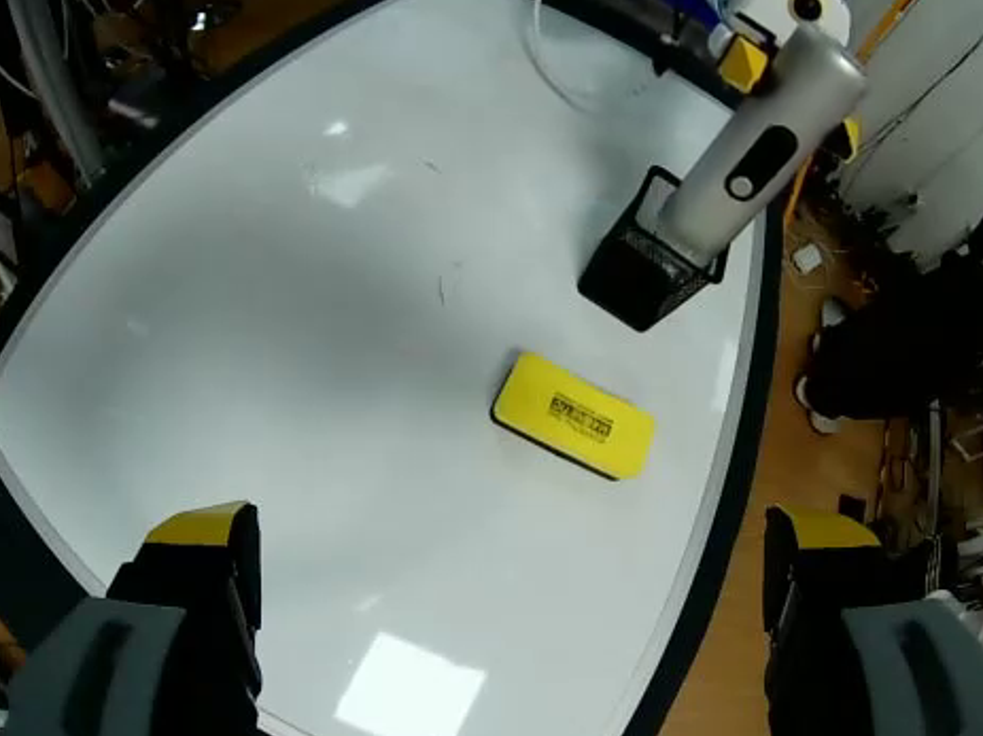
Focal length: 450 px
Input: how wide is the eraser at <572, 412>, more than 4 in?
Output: No.
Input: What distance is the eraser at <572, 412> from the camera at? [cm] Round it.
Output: Roughly 29 cm.
